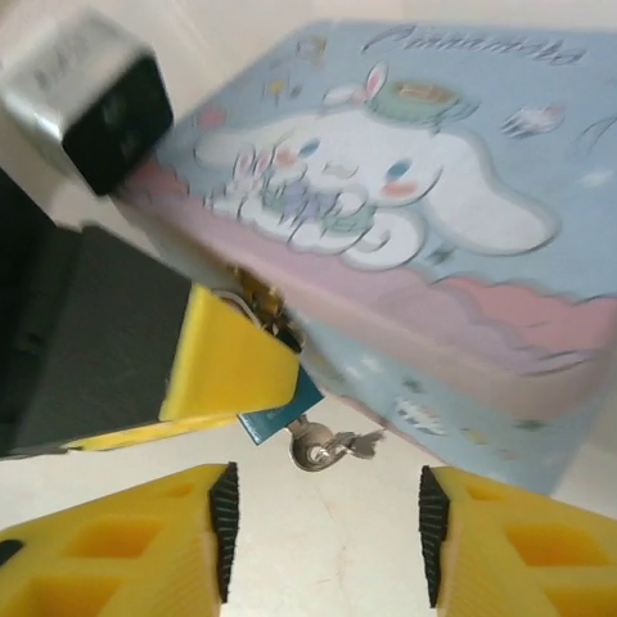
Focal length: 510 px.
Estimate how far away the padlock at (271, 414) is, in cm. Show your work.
Physical size ≈ 2.4 cm
Opposite edges: (247, 433), (313, 382)
Apparent size = sqrt((313 - 247)^2 + (433 - 382)^2) = 83 px
Depth = focal length * physical size / apparent size = 510 * 2.4 / 83 = 14.7 cm
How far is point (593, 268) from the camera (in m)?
0.105
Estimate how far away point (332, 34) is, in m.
0.207
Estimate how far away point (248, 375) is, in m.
0.136
